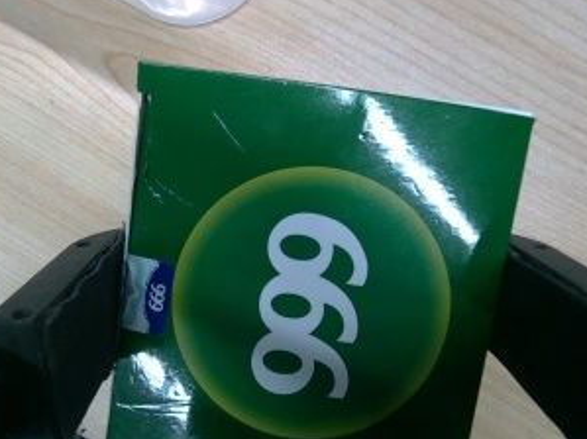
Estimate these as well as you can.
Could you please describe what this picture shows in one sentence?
A glossy green box printed with large pale digits sits between two black gripper fingers above a light wood-grain surface, with part of a clear or whitish object at the top edge.
closer one? pixel [42, 8] / pixel [372, 220]
pixel [372, 220]
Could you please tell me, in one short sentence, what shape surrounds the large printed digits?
The large digits are surrounded by a circle.
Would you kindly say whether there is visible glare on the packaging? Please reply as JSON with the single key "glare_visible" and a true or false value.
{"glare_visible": true}
